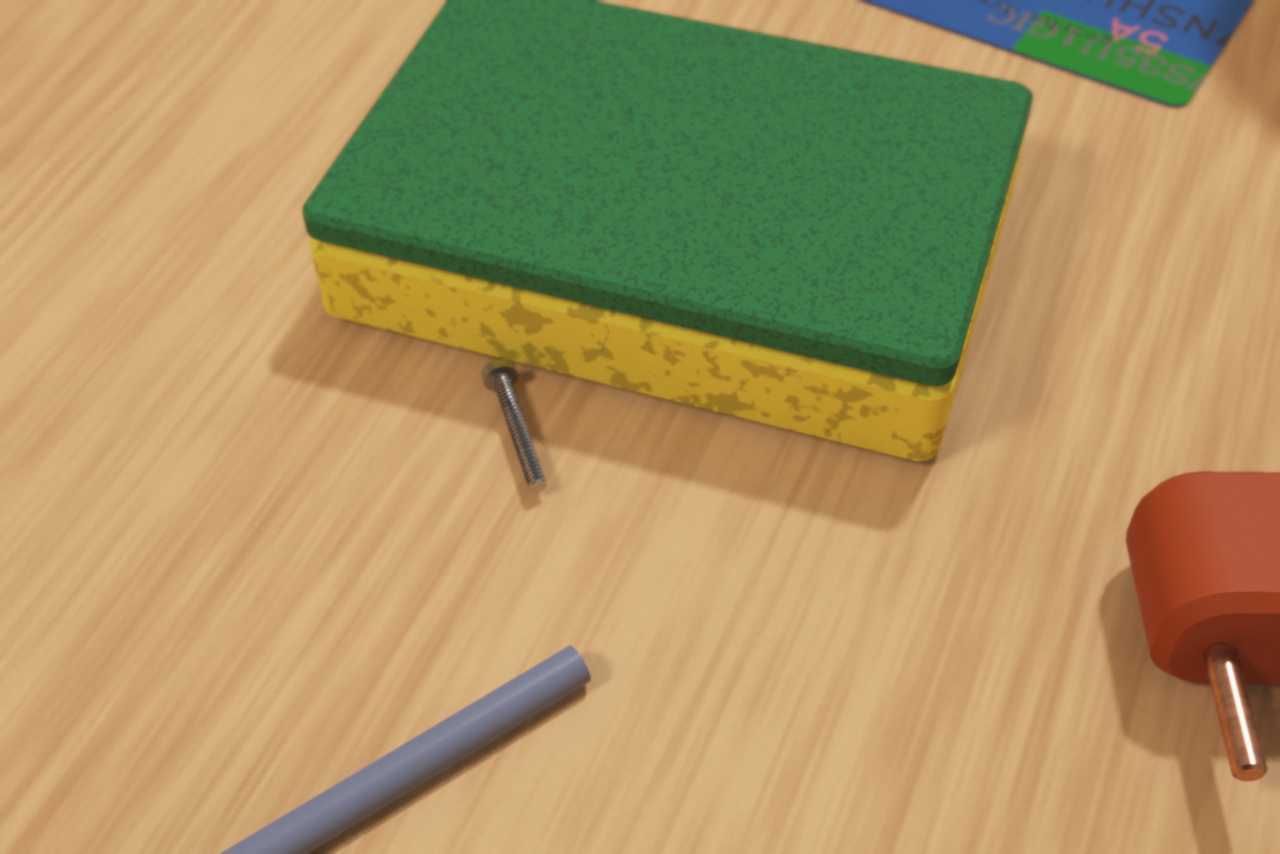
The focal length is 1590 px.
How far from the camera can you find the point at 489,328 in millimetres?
254

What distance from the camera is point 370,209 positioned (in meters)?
0.249

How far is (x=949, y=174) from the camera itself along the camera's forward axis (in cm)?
25.3

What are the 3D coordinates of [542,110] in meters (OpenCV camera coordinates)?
(-0.016, -0.053, 0.264)

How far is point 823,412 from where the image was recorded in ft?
0.797

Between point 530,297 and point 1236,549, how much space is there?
0.357 ft

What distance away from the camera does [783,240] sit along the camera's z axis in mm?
244

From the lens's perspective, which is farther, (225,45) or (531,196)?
(225,45)

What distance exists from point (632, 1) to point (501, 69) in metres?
0.063

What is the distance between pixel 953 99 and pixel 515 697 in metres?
0.125

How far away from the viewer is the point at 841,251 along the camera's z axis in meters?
0.242

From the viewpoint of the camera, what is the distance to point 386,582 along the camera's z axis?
9.19 inches

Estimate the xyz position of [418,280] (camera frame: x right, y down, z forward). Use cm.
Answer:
(-3.5, -2.3, 25.1)

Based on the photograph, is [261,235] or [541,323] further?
[261,235]

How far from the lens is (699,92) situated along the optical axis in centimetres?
26.7

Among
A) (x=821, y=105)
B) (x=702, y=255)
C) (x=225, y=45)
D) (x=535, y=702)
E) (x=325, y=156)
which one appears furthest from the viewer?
(x=225, y=45)

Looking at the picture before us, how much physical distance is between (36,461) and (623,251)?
0.098 meters
